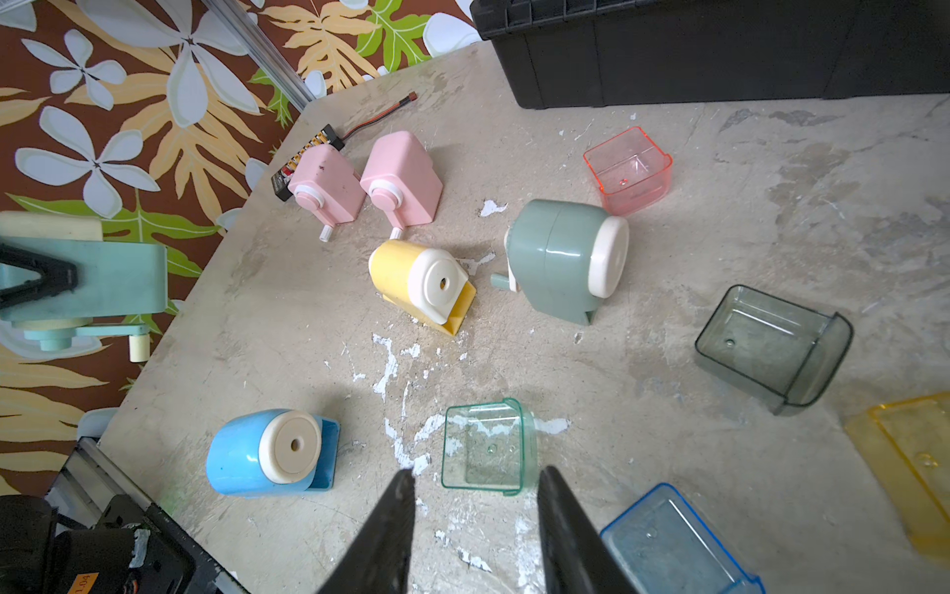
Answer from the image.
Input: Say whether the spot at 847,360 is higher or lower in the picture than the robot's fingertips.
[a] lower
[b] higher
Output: [b] higher
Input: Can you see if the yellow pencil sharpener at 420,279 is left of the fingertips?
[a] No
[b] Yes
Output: [b] Yes
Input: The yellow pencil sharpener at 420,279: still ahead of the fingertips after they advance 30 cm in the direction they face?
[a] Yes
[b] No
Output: [b] No
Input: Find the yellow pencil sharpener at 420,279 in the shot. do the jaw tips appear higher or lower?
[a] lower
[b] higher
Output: [a] lower
